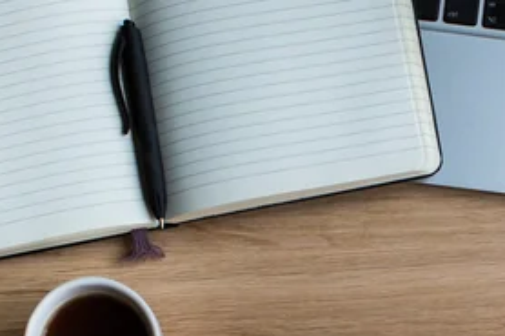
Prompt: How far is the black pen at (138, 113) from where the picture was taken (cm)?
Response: Looks like 70.8 centimeters.

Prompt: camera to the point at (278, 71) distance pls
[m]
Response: Close to 0.712 meters.

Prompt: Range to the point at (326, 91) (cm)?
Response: That's 71.3 centimeters.

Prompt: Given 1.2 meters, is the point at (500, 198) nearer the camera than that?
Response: Yes.

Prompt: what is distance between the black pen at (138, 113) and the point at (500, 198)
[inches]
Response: 7.3 inches

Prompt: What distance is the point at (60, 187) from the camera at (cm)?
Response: The depth is 70.6 centimeters.

